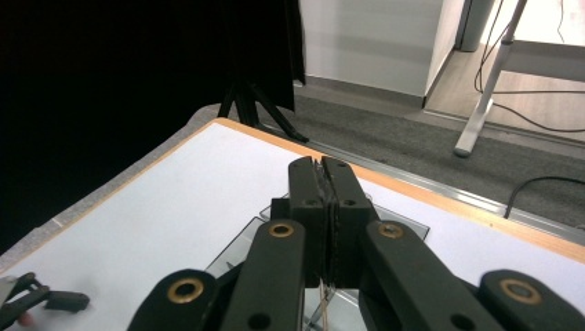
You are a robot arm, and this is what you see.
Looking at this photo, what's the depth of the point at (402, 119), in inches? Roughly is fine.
65in
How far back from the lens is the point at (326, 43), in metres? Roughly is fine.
1.80m
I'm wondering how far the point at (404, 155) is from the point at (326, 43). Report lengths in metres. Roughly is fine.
0.84m
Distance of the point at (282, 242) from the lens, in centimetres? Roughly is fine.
7cm
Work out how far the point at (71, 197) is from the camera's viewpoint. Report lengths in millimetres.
1088mm
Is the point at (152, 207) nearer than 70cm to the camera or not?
Yes
